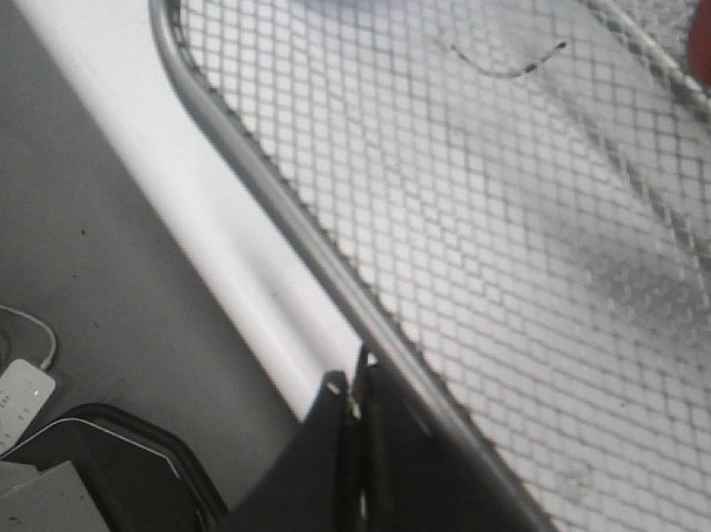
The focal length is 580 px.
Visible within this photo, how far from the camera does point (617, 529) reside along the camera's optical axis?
172 millimetres

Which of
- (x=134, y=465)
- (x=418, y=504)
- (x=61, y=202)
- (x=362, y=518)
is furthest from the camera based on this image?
(x=61, y=202)

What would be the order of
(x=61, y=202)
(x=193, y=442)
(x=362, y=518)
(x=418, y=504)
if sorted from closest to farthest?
1. (x=418, y=504)
2. (x=362, y=518)
3. (x=193, y=442)
4. (x=61, y=202)

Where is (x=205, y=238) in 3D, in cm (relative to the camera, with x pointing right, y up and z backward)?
(-5.0, 0.9, -19.2)

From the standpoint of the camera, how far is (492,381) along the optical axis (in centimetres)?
18.2

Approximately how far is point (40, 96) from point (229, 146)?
1080 mm

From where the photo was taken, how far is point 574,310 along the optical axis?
0.618 ft

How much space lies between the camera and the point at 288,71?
20.8 centimetres

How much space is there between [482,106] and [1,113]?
105.8cm

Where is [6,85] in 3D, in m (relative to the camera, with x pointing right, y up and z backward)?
(-0.616, 0.320, -1.018)

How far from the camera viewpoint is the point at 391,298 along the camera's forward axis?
0.188 meters

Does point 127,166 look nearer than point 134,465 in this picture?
Yes

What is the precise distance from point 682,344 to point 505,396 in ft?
0.195

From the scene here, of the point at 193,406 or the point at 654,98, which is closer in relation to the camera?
the point at 654,98

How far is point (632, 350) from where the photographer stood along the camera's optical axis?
0.186 metres

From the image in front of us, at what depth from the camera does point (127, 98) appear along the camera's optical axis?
203 mm

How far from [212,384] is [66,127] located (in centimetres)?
51.7

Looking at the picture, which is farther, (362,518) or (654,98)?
(654,98)

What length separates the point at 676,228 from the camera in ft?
0.646

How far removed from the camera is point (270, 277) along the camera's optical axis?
18.8cm

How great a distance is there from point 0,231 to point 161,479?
50.2 cm

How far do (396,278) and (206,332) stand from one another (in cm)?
77.3

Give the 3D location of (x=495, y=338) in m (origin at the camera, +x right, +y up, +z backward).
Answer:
(0.044, -0.023, -0.185)
